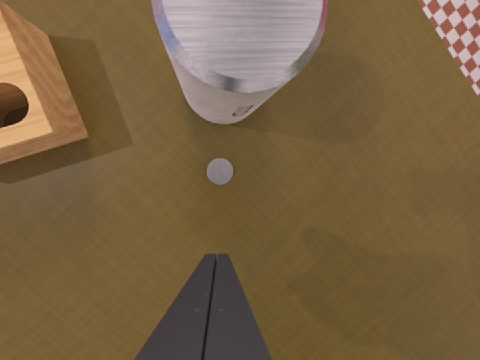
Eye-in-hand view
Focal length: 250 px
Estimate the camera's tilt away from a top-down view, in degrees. 10 degrees.
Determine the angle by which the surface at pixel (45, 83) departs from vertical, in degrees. 0 degrees.
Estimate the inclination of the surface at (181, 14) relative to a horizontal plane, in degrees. 0 degrees.
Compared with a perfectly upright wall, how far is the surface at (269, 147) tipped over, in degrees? 90 degrees.
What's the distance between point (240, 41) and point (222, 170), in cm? 13 centimetres.
